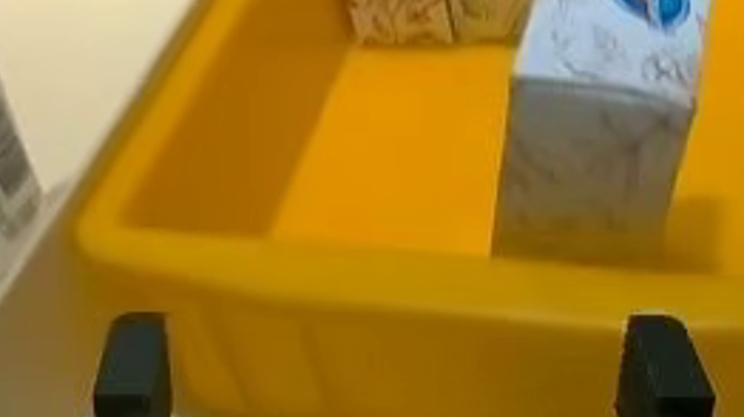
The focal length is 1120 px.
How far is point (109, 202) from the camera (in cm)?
26.0
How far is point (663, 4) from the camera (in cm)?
22.9
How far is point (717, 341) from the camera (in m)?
0.205
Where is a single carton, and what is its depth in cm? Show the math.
Location: (606, 86)
Opposite edges: (515, 73), (697, 103)
Size in the image = √((697 − 515)² + (103 − 73)²) = 184 px
Actual size ≈ 3.4 cm
Depth = focal length × actual size ÷ size in the image = 1120 × 3.4 ÷ 184 = 20.7 cm
